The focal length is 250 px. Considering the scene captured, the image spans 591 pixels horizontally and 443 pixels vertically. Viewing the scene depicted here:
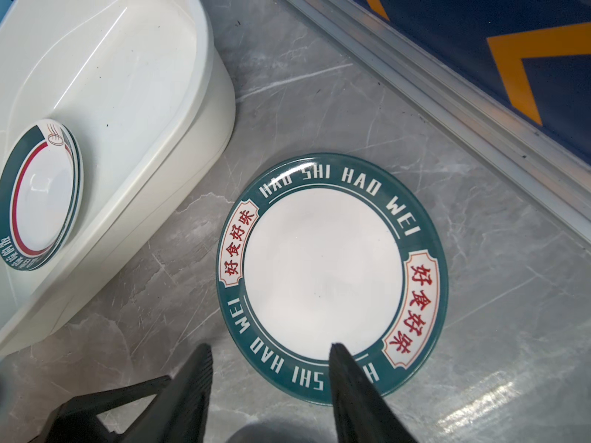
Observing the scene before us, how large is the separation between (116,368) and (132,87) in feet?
1.09

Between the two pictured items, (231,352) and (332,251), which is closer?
(332,251)

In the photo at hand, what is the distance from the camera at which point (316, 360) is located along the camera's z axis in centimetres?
20.7

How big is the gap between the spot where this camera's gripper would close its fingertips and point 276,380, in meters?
0.13

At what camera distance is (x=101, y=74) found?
32.6cm

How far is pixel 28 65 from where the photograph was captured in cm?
29.8

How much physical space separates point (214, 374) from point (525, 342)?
0.24m

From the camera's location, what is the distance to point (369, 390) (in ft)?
0.24

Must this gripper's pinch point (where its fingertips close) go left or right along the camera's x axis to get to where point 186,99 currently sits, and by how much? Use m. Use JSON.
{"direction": "left", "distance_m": 0.064}

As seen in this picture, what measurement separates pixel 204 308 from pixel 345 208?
16.9 centimetres

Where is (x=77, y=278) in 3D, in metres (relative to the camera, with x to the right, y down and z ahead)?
(-0.202, 0.049, 0.211)

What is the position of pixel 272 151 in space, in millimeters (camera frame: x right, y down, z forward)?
(-24, -65, 243)

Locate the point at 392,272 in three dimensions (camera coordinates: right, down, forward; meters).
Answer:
(0.072, 0.036, 0.197)

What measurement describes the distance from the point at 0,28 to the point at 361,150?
45.2 centimetres

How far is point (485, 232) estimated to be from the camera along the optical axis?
0.618ft

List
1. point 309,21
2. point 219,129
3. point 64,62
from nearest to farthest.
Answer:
1. point 219,129
2. point 309,21
3. point 64,62

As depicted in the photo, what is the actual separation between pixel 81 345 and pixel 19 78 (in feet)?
1.16

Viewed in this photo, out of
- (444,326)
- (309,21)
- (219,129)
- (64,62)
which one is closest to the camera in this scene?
(444,326)

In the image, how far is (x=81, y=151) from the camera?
326 mm

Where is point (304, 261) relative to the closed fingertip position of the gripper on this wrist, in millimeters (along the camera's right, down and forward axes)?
(18, -15, 125)

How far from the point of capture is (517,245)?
0.18 meters

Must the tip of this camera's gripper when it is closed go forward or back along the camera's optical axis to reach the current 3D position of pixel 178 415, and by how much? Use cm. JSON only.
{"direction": "back", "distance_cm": 3.3}

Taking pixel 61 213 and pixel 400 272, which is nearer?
pixel 400 272

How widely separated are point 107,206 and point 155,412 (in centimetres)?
16.8

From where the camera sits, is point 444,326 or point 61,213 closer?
point 444,326

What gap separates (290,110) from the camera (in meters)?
0.24

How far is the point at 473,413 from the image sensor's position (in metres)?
0.18
